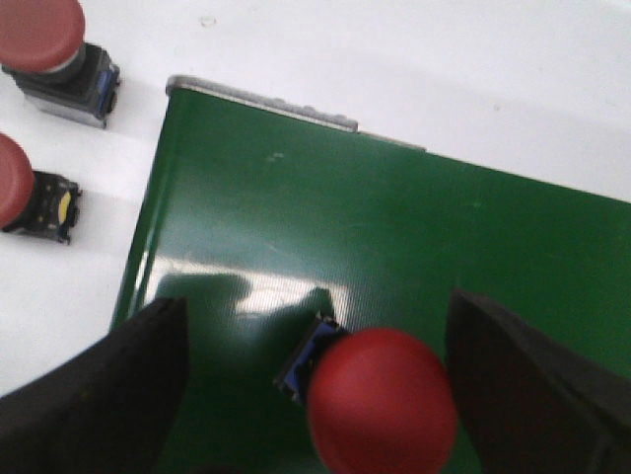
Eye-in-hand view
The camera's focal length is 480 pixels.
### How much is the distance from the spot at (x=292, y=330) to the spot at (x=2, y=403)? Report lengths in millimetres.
~130 millimetres

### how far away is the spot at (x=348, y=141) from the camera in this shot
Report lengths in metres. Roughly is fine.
~0.21 metres

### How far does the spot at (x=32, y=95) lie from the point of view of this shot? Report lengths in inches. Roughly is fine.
~9 inches

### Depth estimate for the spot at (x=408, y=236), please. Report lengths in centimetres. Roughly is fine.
~21 centimetres

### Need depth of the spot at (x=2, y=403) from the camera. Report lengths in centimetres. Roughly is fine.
~7 centimetres

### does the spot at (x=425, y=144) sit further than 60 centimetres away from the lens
no

